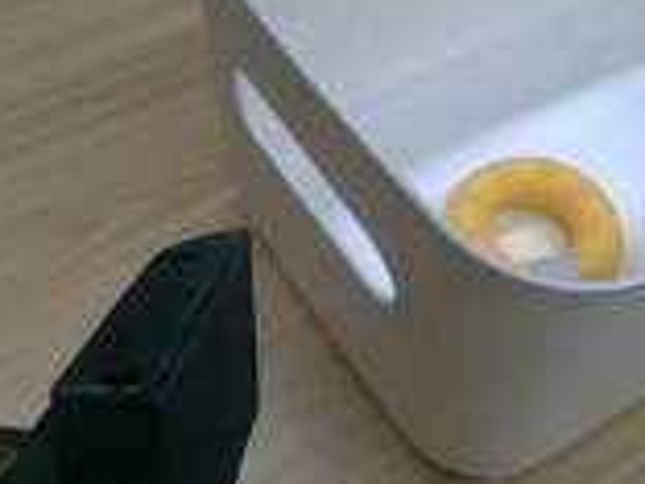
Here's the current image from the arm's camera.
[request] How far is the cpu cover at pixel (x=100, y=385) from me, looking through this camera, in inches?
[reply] Cpu cover not found
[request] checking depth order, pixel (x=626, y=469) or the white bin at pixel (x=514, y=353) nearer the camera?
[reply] The white bin at pixel (x=514, y=353)
